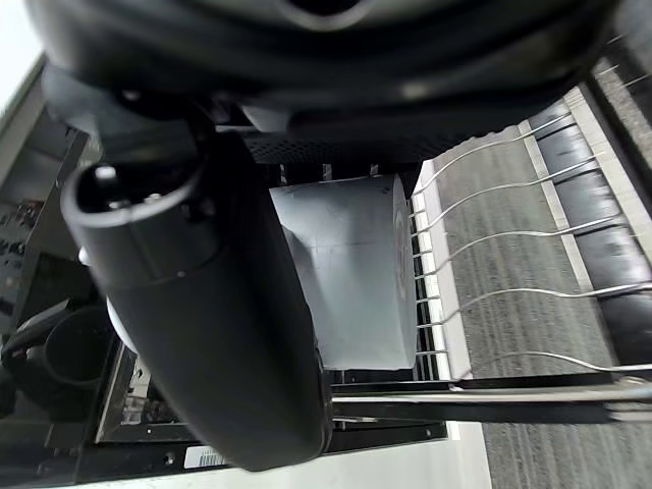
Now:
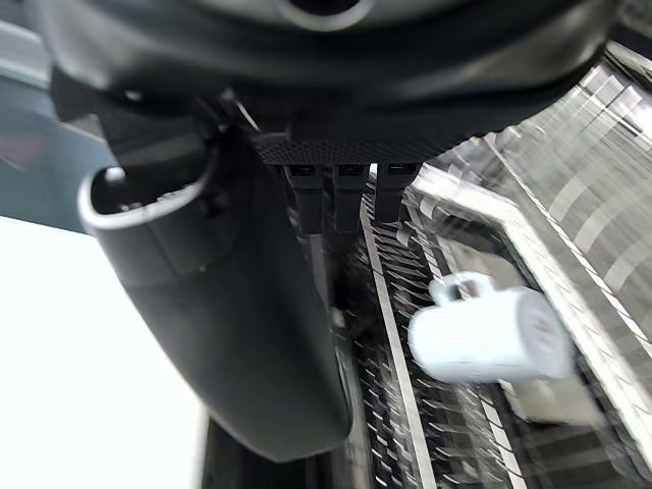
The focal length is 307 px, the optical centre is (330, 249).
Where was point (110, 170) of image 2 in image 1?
on the gripper
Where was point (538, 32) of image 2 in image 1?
on the gripper
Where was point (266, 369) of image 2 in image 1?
on the gripper
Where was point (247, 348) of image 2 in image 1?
on the gripper
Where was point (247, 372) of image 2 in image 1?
on the gripper
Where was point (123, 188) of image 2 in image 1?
on the gripper
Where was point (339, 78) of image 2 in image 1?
on the gripper
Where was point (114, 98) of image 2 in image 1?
on the gripper
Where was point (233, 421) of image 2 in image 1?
on the gripper
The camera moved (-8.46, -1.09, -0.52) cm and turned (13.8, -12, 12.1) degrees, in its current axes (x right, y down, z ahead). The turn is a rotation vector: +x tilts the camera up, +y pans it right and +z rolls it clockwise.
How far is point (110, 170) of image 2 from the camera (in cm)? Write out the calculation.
Match in image 1: it moves with the camera, so can't triangulate
Depth by eye ~ 5.0 cm
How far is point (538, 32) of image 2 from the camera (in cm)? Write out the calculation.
Match in image 1: it moves with the camera, so can't triangulate
Depth by eye ~ 4.1 cm
